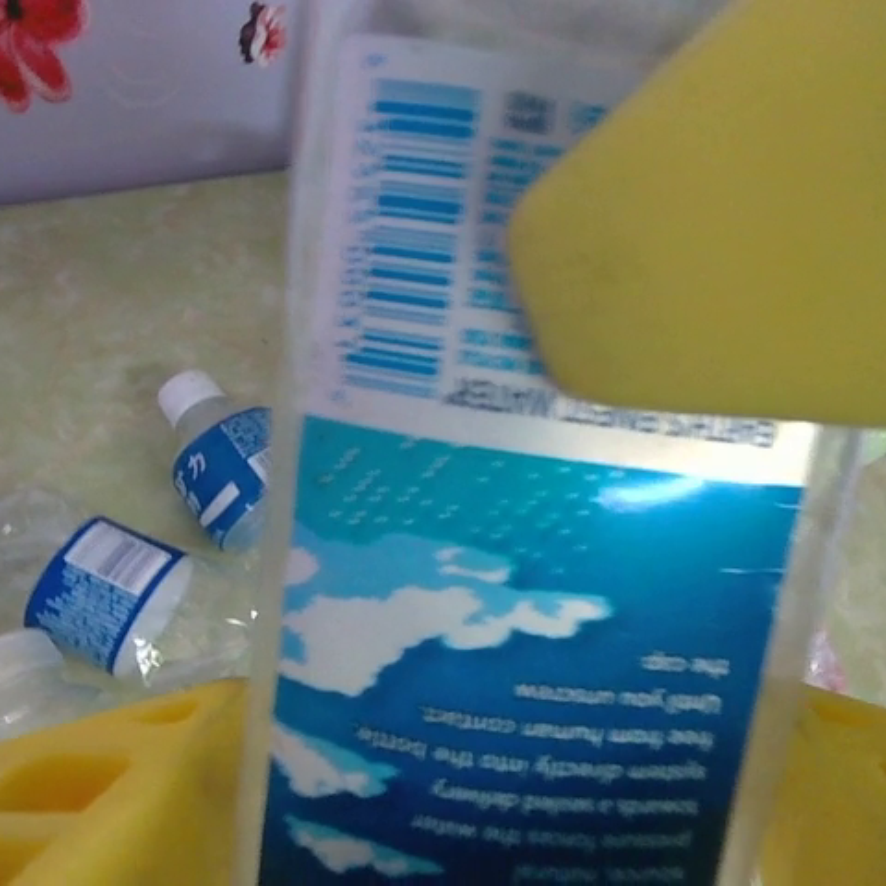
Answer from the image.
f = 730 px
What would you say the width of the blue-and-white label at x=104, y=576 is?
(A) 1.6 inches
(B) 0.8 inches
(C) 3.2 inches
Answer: A
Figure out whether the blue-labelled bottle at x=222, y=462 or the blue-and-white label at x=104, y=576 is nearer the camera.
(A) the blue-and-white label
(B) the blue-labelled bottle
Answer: A
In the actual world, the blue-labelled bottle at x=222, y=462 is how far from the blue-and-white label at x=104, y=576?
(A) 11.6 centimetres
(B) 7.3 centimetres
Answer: B
